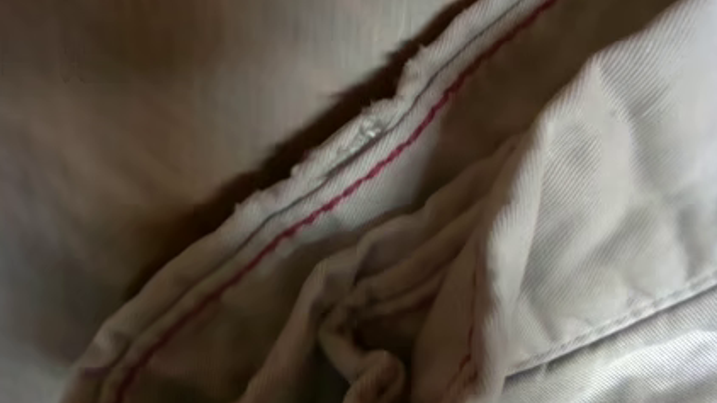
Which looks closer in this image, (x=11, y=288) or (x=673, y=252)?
(x=11, y=288)

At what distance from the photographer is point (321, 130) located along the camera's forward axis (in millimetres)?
83

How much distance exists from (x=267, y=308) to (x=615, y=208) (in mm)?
68

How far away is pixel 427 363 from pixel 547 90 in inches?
2.02

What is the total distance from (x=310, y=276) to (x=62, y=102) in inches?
1.67

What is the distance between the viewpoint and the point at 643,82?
0.312 feet

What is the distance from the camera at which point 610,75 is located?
0.093 m

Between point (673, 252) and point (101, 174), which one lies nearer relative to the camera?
point (101, 174)

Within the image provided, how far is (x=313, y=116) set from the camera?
3.23 inches

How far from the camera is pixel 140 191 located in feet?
0.253

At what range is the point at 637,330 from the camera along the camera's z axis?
0.370 ft

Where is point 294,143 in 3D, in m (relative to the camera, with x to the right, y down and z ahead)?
(-0.009, -0.008, 0.083)

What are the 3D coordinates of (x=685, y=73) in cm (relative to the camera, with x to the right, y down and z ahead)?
(6.0, -2.3, 9.7)

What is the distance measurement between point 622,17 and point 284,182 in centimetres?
6.2

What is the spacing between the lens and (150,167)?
76 mm

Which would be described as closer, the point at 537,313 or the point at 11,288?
the point at 11,288

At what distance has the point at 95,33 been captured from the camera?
0.226 feet

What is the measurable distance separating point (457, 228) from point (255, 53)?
0.044 meters

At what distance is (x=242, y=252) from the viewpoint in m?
0.087

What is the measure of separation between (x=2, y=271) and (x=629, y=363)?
0.116m

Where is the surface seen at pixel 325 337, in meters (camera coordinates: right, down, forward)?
(-0.006, 0.023, 0.095)
